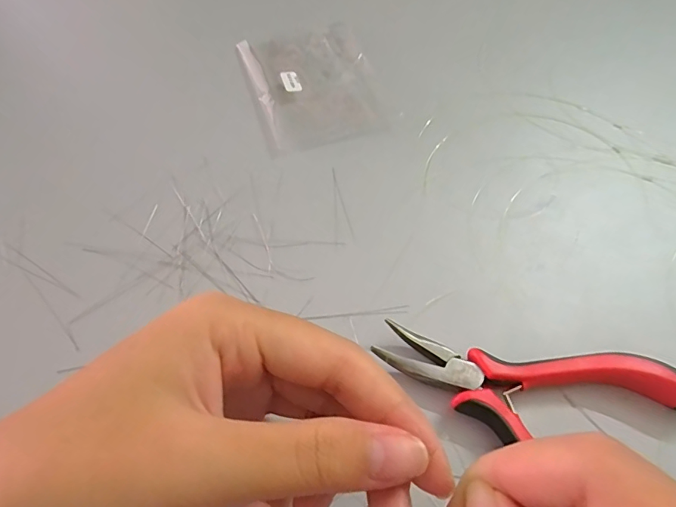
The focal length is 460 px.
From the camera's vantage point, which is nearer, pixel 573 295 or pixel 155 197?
pixel 573 295

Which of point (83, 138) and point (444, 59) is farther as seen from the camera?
point (444, 59)

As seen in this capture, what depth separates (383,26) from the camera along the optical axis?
0.77 meters

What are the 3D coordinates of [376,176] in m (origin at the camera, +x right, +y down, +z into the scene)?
(0.021, -0.042, 0.248)

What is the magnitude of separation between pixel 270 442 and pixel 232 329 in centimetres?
3.1

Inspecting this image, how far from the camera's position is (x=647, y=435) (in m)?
0.18

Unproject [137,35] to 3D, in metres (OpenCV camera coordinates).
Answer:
(-0.206, -0.223, 0.468)

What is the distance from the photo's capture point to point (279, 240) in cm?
22.5

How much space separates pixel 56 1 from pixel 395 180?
0.34 m

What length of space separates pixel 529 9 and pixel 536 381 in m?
0.86

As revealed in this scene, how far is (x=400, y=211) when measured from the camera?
23.6 centimetres

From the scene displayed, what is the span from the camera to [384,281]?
0.698 ft

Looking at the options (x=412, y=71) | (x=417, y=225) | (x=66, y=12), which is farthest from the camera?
(x=412, y=71)

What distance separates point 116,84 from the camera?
45.2cm

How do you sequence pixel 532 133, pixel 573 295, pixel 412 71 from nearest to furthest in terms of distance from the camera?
pixel 573 295 < pixel 532 133 < pixel 412 71

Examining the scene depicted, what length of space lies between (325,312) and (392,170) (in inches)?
3.62

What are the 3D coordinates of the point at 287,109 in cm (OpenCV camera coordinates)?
(-3.0, -8.7, 27.5)

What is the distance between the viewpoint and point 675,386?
0.17 metres

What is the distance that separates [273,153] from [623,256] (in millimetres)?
187

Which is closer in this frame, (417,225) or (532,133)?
(417,225)

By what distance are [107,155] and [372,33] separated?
0.50m

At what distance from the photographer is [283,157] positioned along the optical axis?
0.26 metres

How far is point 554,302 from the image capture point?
0.21 metres
